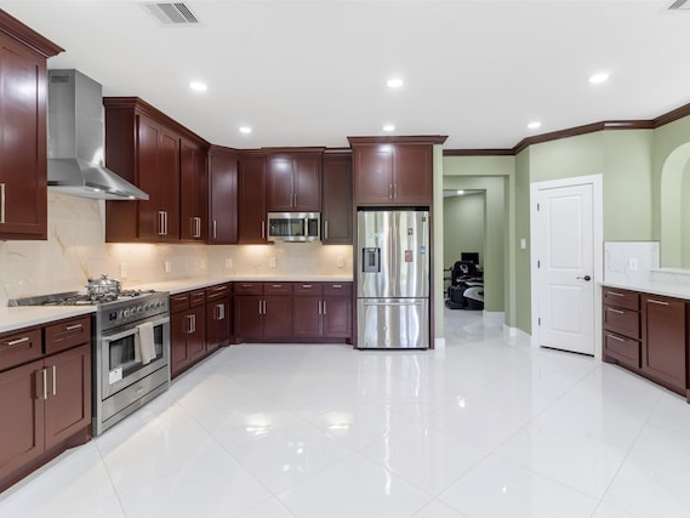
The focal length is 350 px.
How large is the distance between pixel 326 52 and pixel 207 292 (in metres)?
2.86

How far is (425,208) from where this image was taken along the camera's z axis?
4455 millimetres

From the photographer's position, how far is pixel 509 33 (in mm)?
2227

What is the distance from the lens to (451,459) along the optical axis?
82.3 inches

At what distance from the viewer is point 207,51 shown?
8.32 ft

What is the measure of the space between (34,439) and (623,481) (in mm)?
3293

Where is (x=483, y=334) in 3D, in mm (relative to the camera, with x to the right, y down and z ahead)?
(2093, 1132, 5174)

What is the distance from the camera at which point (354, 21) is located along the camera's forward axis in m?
2.17

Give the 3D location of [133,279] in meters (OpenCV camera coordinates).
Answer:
(-2.24, 0.22, 3.87)

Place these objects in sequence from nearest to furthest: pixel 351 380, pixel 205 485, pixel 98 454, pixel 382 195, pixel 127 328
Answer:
1. pixel 205 485
2. pixel 98 454
3. pixel 127 328
4. pixel 351 380
5. pixel 382 195

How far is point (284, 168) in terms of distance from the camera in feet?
16.4

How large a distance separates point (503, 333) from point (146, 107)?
5322 mm

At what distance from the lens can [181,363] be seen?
11.8 feet

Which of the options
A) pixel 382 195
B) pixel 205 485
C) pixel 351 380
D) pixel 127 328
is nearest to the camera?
pixel 205 485

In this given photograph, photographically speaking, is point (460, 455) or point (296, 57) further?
point (296, 57)

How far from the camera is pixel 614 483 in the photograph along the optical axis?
71.7 inches

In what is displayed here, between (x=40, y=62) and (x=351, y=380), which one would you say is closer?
(x=40, y=62)

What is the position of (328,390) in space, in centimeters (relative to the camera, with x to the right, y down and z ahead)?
(-15, 119, 321)

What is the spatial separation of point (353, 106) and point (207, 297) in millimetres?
2647

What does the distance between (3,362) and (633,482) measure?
3417mm

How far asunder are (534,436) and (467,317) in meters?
4.30

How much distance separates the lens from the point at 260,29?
2282mm

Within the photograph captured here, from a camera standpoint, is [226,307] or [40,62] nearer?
[40,62]
